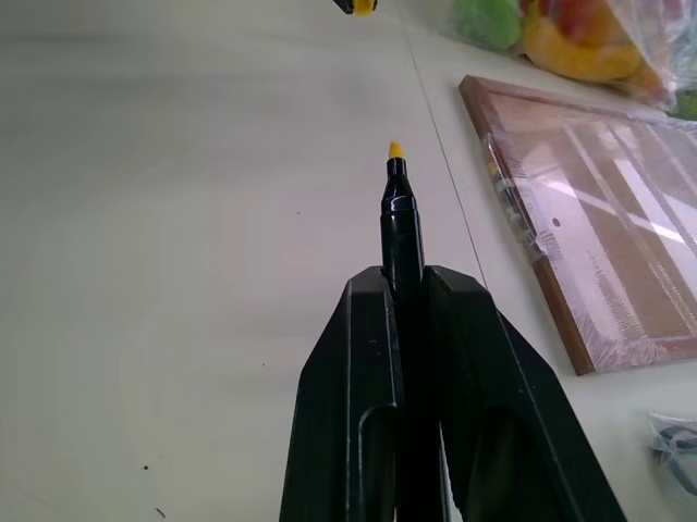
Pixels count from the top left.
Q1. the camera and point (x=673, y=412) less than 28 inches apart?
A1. yes

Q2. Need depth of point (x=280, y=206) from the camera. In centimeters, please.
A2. 29

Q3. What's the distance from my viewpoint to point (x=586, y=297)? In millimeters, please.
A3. 330

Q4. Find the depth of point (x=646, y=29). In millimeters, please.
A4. 461

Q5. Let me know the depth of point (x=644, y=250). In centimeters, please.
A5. 39

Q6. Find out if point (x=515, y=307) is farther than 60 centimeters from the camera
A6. no

